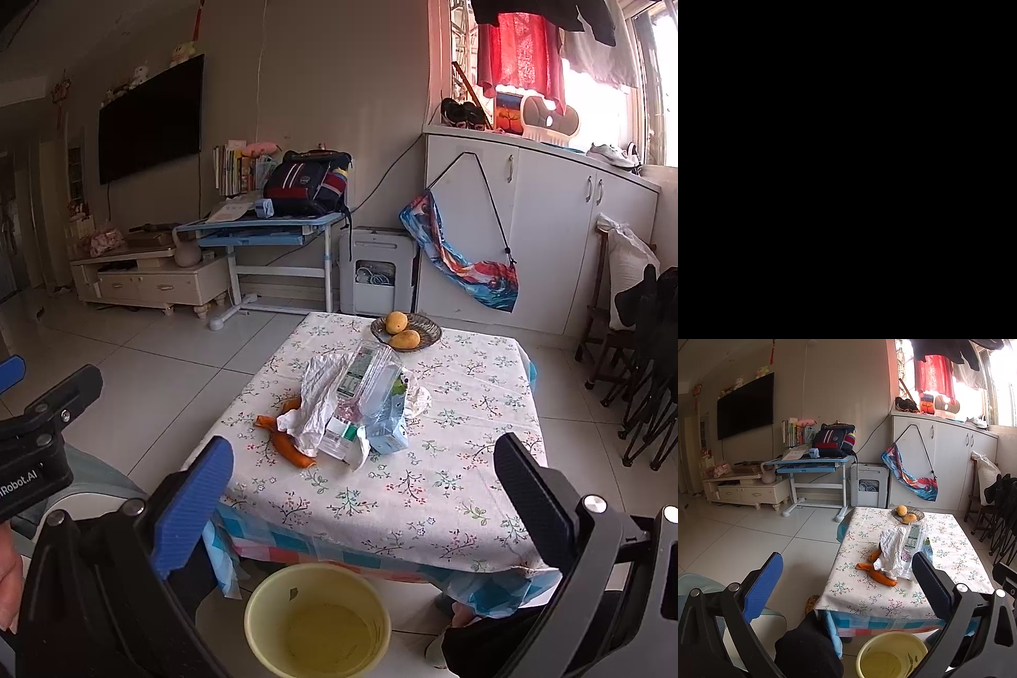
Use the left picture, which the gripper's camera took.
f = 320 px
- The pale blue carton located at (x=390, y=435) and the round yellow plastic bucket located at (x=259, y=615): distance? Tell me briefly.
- About 37.5 cm apart.
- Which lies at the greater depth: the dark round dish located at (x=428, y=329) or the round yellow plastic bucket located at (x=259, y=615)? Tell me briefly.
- The dark round dish sits farther back.
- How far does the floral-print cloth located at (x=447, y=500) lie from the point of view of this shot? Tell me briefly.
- I'd estimate 33.1 cm.
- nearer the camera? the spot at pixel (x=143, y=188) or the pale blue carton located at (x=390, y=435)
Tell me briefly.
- The closer one is the pale blue carton located at (x=390, y=435).
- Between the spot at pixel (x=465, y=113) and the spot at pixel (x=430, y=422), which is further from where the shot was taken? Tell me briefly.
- The spot at pixel (x=465, y=113) is more distant.
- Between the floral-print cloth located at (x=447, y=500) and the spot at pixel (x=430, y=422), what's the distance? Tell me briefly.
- The distance is about 14.5 cm.
